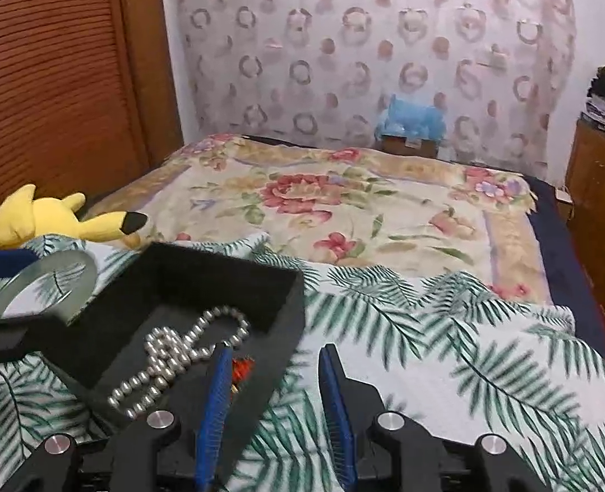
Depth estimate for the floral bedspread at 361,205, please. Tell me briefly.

Roughly 100.8 cm from the viewpoint.

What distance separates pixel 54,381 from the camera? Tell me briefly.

Around 20.8 cm.

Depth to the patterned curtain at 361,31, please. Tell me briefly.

161.7 cm.

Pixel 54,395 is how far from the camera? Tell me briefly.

Close to 19.7 cm.

